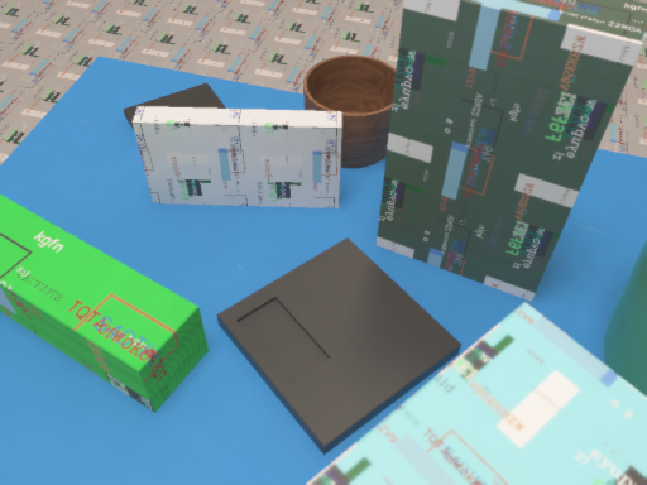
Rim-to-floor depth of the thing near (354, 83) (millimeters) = 48 mm
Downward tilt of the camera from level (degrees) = 49°
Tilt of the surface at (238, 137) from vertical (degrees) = 0°
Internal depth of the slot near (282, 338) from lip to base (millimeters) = 3 mm
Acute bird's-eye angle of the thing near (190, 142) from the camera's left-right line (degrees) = 1°
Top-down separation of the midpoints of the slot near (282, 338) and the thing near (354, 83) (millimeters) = 193 mm
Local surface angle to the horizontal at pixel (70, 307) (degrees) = 0°
